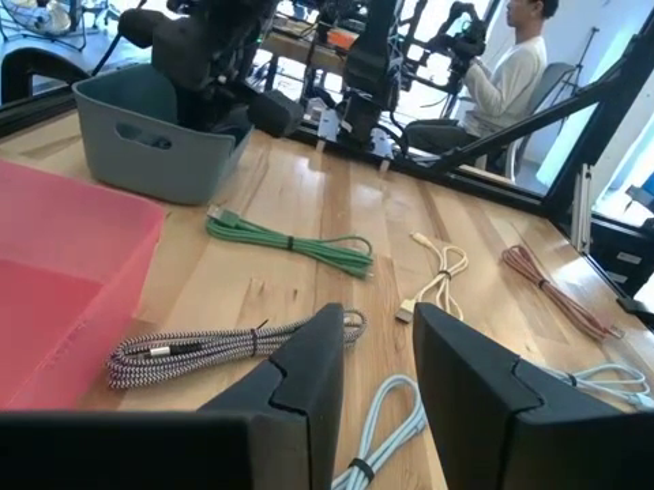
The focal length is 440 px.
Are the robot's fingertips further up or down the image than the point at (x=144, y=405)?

up

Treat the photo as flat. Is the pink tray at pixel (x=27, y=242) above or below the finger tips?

above

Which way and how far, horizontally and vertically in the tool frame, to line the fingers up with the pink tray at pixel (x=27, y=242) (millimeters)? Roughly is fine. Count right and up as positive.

(-203, -32)

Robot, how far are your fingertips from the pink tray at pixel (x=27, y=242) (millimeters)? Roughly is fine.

258

